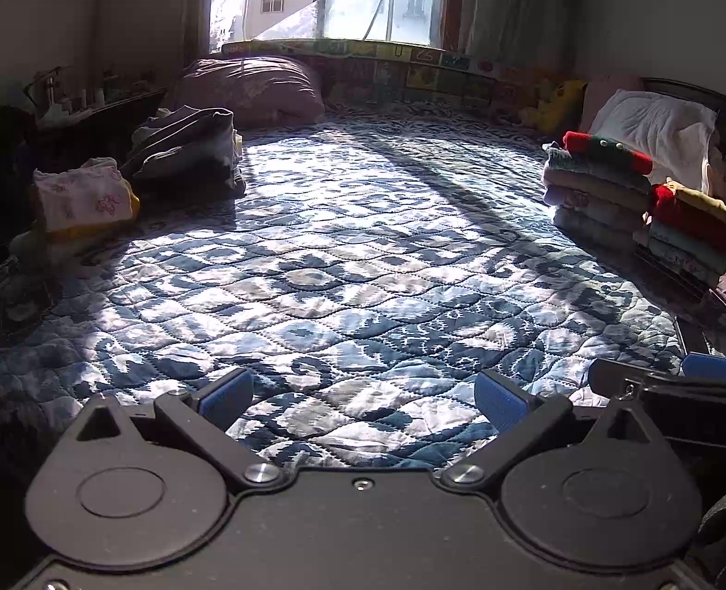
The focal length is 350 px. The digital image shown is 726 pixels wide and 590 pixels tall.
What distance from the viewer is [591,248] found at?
0.553m

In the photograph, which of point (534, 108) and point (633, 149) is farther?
point (534, 108)

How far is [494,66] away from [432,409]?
76.33 inches

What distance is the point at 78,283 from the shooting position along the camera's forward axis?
1.182ft

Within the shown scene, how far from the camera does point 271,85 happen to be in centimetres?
113.8

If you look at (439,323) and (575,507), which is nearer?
(575,507)

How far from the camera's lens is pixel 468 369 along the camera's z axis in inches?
12.53

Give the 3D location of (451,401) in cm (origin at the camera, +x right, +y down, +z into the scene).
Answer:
(7.8, 9.4, 28.8)

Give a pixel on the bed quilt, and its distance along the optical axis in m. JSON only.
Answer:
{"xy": [344, 253], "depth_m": 0.459}

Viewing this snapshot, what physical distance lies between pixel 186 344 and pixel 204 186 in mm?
389

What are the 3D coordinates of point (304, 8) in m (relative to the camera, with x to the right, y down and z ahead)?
(-0.310, -1.498, 1.326)

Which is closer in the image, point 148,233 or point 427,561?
point 427,561

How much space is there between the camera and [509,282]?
0.434m

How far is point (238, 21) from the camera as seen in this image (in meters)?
1.315

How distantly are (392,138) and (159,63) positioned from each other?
1.494 meters

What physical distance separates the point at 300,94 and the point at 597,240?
3.885 feet

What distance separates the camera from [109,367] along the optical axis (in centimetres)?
26.8

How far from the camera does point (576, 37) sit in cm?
129.4
